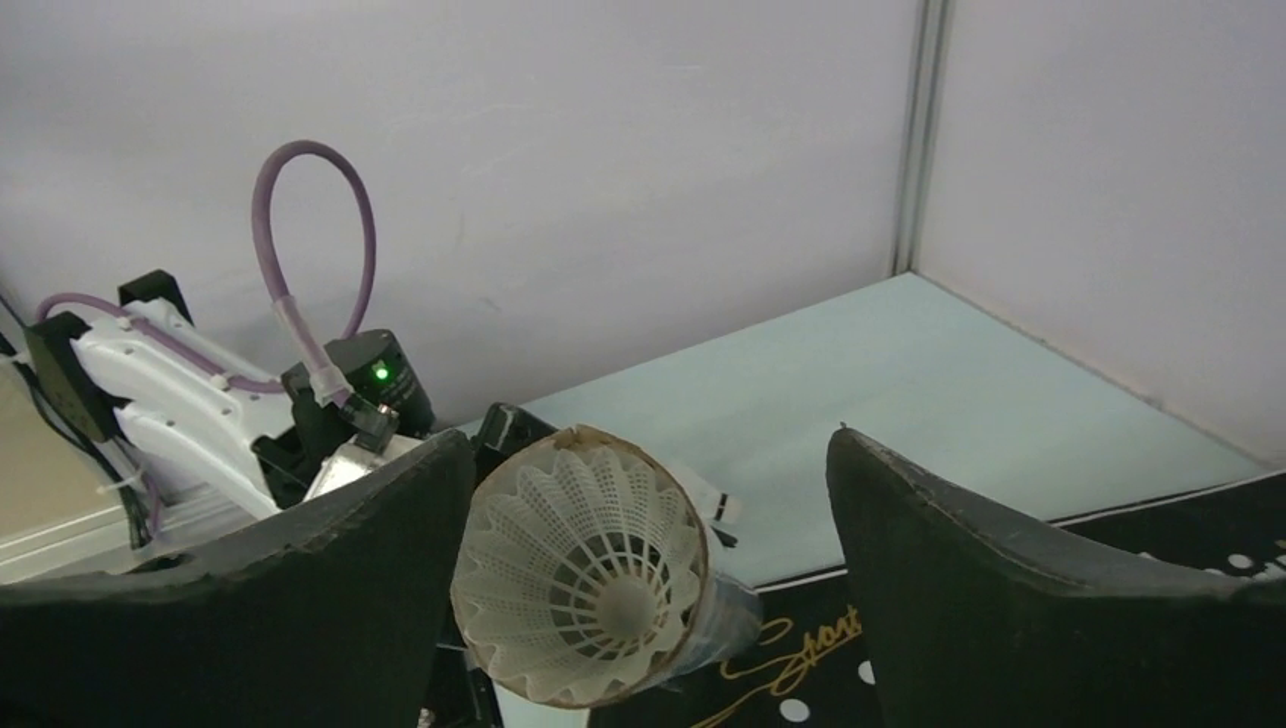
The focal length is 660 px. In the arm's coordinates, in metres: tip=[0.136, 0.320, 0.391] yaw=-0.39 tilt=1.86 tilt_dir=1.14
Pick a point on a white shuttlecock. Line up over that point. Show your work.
White shuttlecock: at (583, 564)
Where the gripper would land: (661, 537)
Offset right in the picture ≈ -0.024 m
Offset up in the picture ≈ 0.008 m (measured parallel to the ground, though from here the point appears below the landing spot)
Picture right, in the arm's axes = (cos(yaw), sin(yaw)) = (cos(-0.39), sin(-0.39)) = (0.925, -0.380)
Picture up, in the arm's axes = (-sin(yaw), cos(yaw)) = (0.380, 0.925)
Move = offset right × picture right + offset up × picture up = -0.024 × (0.925, -0.380) + 0.008 × (0.380, 0.925) = (-0.019, 0.017) m
New position = tip + move = (0.136, 0.320) + (-0.019, 0.017) = (0.117, 0.337) m
Length of the move = √((-0.019)² + 0.017²) = 0.025 m
Lined up before moving (within 0.02 m)? 0.025 ≥ 0.02, so no
